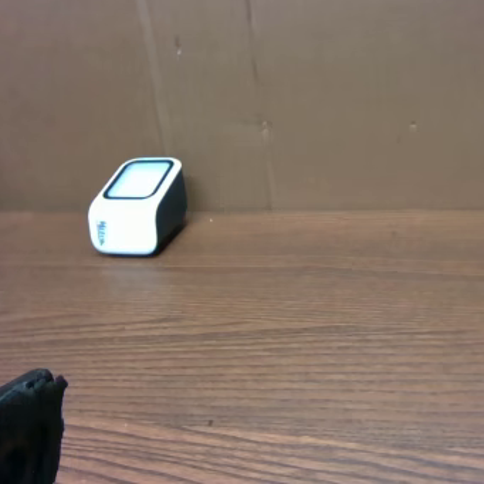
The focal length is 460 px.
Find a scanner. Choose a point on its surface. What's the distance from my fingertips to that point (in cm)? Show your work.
Where the fingertips would meet: at (301, 395), depth ≈ 9.5 cm
Scanner: at (136, 206), depth ≈ 53.8 cm
Forward = object depth - fingertip depth = 53.8 - 9.5 = 44.3 cm
Right of the fingertips ≈ -19.3 cm
Down from the fingertips ≈ -5.8 cm
Straight-line distance = √(forward² + right² + down²) = √(44.3² + (-19.3)² + (-5.8)²) = 48.7 cm
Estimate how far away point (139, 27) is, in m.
0.585
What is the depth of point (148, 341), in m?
0.410
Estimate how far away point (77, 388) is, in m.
0.363
